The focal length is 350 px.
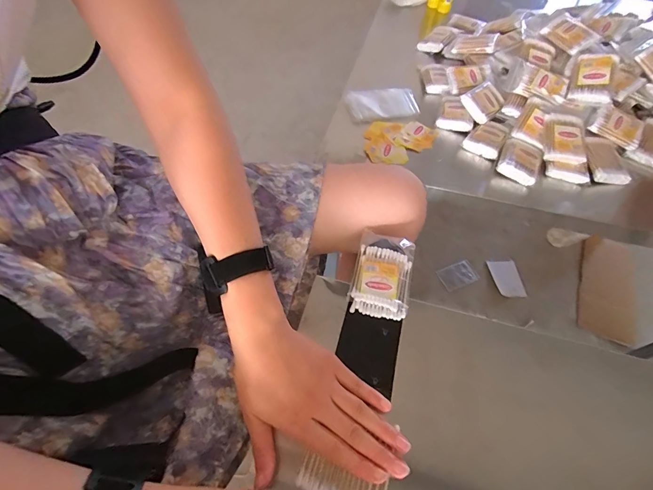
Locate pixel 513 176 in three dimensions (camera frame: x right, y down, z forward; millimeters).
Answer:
(270, -98, 503)

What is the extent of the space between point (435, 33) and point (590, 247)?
0.697 meters

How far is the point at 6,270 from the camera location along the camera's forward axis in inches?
10.40

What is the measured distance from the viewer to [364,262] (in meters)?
0.398

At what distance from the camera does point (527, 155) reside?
0.514 metres

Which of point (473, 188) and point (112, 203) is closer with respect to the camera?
point (112, 203)

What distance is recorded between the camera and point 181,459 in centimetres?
29.3

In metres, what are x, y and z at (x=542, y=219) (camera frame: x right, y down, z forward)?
(0.624, -0.073, 1.004)

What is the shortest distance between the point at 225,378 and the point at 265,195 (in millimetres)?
194

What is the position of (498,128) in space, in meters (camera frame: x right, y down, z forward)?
(0.272, -0.184, 0.550)

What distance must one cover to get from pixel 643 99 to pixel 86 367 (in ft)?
2.820

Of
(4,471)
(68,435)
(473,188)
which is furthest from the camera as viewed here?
(473,188)

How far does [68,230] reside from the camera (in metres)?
0.306

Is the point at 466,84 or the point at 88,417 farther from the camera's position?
the point at 466,84

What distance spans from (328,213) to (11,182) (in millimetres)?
292

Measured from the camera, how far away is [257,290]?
0.307m

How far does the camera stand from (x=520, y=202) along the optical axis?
1.648 feet

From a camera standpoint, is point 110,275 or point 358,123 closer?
point 110,275

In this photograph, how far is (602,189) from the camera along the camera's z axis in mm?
513

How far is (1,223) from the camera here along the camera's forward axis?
265mm

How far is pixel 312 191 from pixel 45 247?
25.5cm

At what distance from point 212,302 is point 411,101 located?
473mm

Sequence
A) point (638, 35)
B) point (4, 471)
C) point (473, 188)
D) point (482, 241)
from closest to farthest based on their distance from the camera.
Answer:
point (4, 471), point (473, 188), point (638, 35), point (482, 241)
